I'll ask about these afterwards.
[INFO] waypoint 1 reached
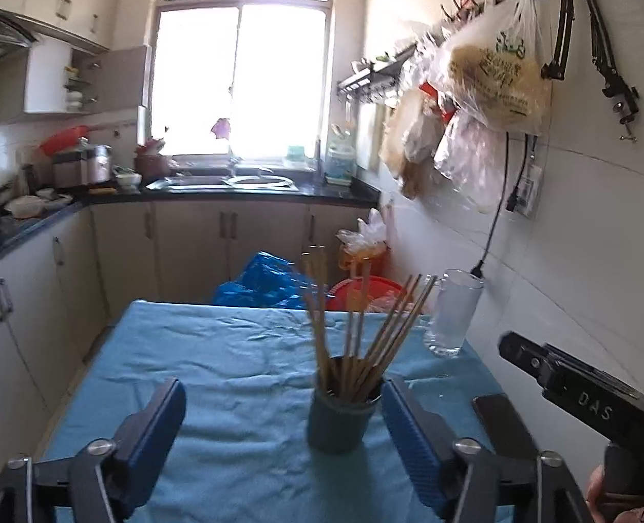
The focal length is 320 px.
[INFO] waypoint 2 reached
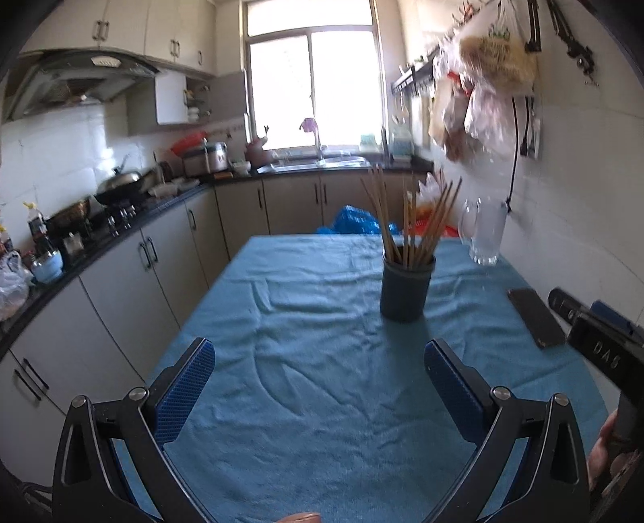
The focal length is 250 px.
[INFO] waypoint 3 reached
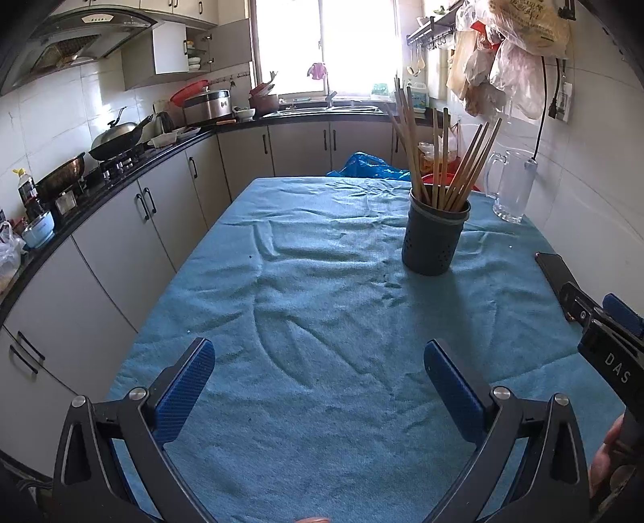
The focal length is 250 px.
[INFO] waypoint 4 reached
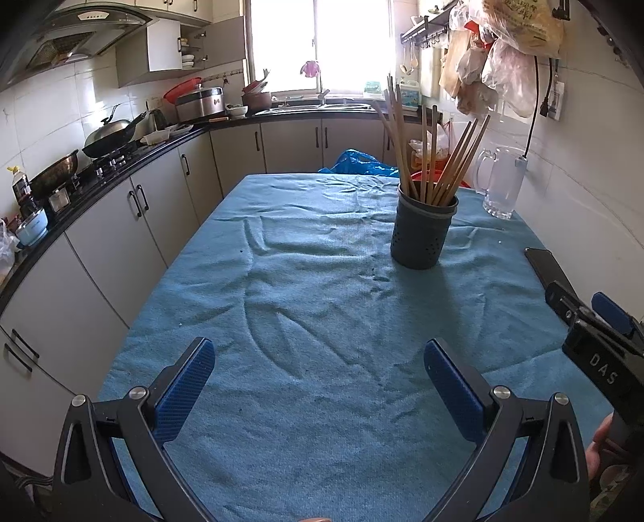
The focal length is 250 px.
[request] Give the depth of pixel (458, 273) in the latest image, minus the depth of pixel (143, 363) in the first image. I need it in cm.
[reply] -9.9
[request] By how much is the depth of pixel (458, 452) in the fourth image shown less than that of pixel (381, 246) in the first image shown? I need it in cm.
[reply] 119.2
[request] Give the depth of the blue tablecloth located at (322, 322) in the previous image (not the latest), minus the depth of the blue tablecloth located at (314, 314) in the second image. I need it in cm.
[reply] -13.4
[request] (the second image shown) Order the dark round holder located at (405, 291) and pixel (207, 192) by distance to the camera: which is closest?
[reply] dark round holder located at (405, 291)
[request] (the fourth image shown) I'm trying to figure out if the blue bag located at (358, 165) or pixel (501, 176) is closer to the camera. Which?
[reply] pixel (501, 176)
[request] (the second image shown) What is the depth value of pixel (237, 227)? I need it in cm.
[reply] 166.3
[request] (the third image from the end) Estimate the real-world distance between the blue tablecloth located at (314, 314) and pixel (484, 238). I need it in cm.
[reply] 44.0
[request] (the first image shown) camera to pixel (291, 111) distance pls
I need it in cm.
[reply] 187.0
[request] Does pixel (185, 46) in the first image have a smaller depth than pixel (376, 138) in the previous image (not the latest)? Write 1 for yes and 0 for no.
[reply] 0
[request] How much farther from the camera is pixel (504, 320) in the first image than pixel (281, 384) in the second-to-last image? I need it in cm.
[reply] 45.0
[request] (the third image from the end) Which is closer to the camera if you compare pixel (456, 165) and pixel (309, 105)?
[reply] pixel (456, 165)
